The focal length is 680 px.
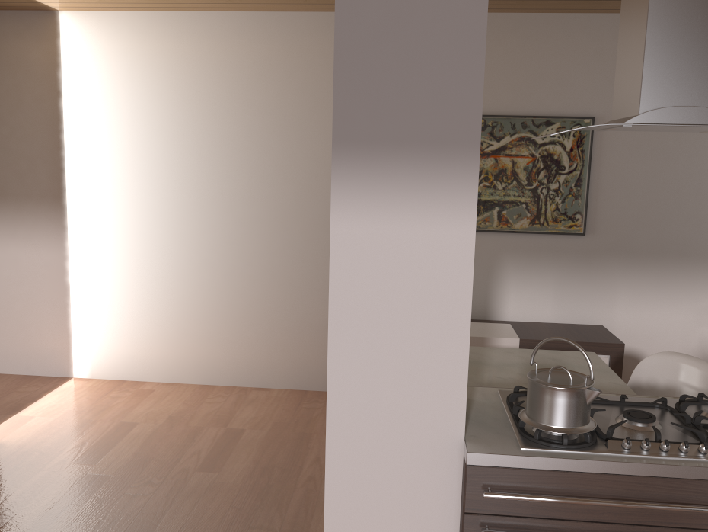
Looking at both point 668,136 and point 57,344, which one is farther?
point 57,344

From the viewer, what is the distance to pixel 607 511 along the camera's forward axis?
1854 millimetres

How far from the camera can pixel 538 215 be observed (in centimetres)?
470

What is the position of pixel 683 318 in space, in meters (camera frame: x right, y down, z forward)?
(2.30, 0.37, 4.74)

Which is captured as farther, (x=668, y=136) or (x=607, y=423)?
(x=668, y=136)

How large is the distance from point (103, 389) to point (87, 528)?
6.50ft

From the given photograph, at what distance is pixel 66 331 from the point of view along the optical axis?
5122mm

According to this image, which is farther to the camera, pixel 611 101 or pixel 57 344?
pixel 57 344

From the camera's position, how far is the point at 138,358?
5.10m

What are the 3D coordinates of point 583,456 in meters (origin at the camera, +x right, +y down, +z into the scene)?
(0.63, 0.52, 1.86)

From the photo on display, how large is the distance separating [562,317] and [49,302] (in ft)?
12.5

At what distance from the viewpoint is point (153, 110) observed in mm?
4817

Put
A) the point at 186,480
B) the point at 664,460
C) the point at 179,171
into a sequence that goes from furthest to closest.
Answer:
1. the point at 179,171
2. the point at 186,480
3. the point at 664,460

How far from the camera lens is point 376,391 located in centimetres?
194

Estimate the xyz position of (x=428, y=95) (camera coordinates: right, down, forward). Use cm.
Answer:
(20, -45, 180)

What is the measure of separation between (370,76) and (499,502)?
1218 mm

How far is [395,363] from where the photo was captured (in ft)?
6.30

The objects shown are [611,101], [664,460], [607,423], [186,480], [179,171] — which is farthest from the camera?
[179,171]

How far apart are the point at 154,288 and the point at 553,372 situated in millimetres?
3643

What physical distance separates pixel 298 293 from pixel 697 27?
11.5ft

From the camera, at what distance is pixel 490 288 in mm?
4814

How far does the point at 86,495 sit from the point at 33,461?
57 cm

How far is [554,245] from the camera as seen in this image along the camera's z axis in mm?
4736
